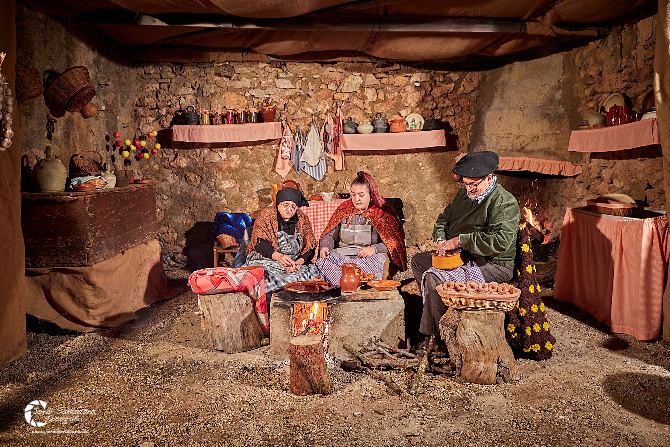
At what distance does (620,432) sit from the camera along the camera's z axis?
242cm

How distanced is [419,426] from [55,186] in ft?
11.6

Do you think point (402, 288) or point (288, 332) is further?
point (402, 288)

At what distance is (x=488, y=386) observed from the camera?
2.92 metres

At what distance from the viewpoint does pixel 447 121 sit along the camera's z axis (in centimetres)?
664

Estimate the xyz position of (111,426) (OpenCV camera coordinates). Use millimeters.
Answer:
(-1298, 1178, 2529)

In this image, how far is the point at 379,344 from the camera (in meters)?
3.40

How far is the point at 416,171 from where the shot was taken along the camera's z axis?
6.68 m

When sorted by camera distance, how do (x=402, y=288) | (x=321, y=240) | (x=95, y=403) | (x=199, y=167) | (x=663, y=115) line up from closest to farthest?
(x=95, y=403), (x=663, y=115), (x=321, y=240), (x=402, y=288), (x=199, y=167)

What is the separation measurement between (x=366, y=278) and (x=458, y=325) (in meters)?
1.02

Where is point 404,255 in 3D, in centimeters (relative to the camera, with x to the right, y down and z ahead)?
(69, 31, 427)

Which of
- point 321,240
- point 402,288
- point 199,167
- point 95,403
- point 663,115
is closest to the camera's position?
point 95,403

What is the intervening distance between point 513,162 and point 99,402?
5515 mm

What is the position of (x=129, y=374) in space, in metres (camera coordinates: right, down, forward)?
(-1.51, 1.11, 3.20)

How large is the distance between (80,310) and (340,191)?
12.6ft

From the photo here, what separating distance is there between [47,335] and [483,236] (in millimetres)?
3767

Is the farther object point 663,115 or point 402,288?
point 402,288

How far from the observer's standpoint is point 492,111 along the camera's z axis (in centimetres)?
634

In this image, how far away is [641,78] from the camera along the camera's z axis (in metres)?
4.62

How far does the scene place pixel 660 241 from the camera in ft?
11.6

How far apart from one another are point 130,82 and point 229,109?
1.39 meters

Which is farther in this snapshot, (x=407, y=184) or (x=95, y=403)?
(x=407, y=184)

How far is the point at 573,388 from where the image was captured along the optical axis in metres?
2.91
